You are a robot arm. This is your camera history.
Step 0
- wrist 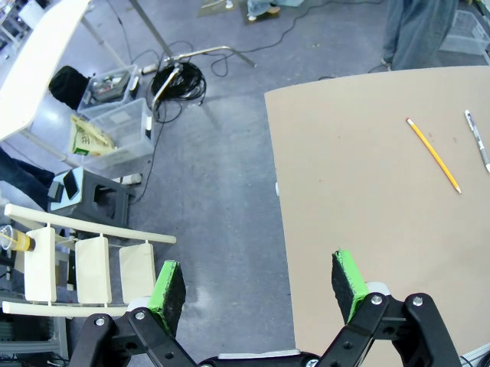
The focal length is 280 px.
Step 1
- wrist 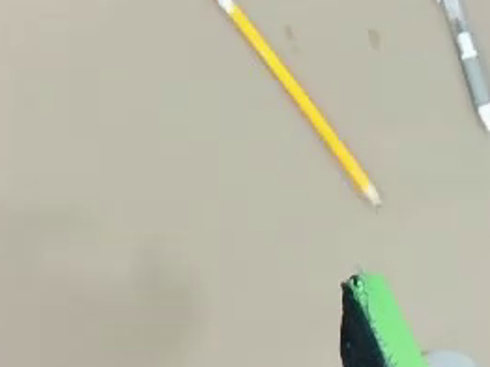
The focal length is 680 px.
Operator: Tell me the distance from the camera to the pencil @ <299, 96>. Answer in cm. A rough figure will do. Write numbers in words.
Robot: forty-four centimetres
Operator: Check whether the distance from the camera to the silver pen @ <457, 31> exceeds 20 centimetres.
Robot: yep
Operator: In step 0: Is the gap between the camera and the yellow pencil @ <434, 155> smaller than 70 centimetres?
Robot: yep
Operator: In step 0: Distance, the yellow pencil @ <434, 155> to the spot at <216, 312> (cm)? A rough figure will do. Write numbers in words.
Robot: one hundred twenty-one centimetres
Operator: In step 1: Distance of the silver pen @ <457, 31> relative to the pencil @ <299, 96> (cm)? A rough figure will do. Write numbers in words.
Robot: twelve centimetres
